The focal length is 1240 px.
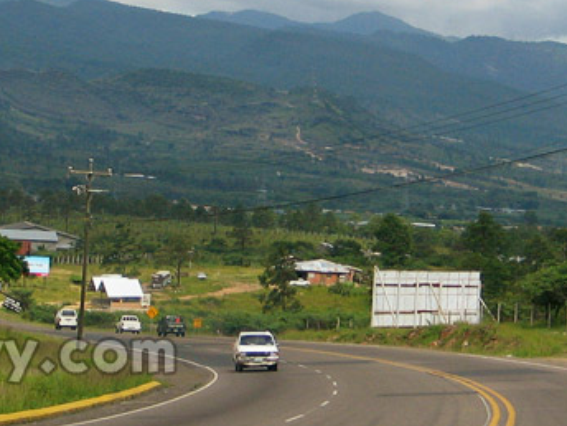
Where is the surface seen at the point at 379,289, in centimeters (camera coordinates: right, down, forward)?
(595, 472, 7614)

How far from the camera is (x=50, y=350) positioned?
4685 centimetres

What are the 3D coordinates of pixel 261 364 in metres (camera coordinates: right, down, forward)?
(-0.81, 5.77, 47.97)

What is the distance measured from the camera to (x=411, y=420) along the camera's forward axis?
24695mm

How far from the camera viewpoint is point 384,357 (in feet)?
195

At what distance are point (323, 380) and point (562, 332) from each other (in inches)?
1574

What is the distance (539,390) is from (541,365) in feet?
58.6

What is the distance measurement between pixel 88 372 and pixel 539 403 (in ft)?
45.3

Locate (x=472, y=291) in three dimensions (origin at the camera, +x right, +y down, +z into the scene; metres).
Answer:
(11.56, 4.81, 75.33)

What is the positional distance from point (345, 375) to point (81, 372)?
1139 cm

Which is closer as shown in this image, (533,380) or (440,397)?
(440,397)

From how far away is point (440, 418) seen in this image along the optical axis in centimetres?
2490

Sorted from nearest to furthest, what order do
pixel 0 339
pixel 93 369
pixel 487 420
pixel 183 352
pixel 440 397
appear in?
pixel 487 420
pixel 440 397
pixel 93 369
pixel 0 339
pixel 183 352

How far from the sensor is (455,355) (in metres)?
62.2

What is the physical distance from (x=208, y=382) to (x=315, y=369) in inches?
354

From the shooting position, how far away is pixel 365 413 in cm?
2679

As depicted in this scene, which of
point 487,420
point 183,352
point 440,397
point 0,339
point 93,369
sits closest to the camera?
point 487,420

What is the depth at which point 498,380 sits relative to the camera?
1549 inches

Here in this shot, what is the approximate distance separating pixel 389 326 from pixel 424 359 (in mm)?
19299

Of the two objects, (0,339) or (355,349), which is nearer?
(0,339)

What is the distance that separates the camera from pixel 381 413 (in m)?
26.7

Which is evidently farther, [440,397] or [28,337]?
[28,337]

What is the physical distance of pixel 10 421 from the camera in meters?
23.9
